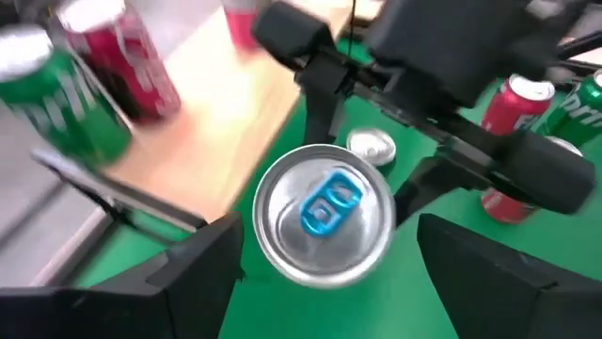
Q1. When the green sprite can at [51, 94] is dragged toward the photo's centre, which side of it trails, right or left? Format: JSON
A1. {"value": "left"}

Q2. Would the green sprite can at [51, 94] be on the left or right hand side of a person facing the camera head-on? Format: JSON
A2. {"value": "right"}

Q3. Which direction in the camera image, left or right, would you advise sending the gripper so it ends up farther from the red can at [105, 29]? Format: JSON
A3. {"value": "right"}

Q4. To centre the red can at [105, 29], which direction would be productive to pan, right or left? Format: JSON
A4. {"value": "left"}

